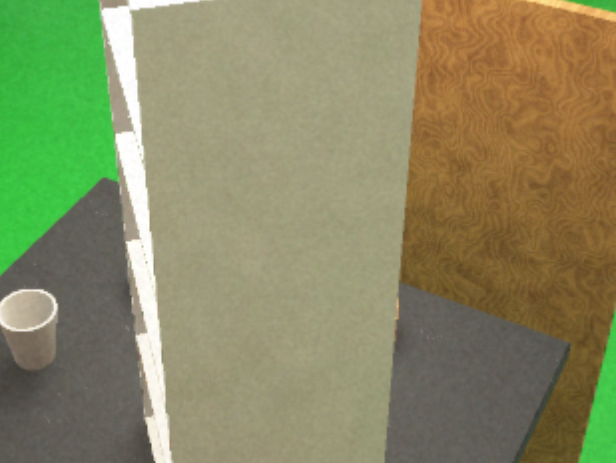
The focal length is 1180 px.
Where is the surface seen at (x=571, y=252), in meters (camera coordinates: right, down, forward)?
(0.363, 0.028, 1.666)

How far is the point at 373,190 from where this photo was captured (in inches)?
34.90

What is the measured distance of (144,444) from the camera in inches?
51.80

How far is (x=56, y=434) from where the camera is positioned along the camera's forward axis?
1.323m

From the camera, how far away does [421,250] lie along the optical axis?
179.6 centimetres

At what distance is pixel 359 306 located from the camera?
963 mm

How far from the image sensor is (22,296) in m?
1.388

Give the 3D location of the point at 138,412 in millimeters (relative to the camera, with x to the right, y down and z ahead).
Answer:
(-193, 205, 1350)

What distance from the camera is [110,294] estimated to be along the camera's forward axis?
149.3cm

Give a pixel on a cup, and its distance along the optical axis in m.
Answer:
[28, 314], 1.404 m

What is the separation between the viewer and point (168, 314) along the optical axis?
0.911 m
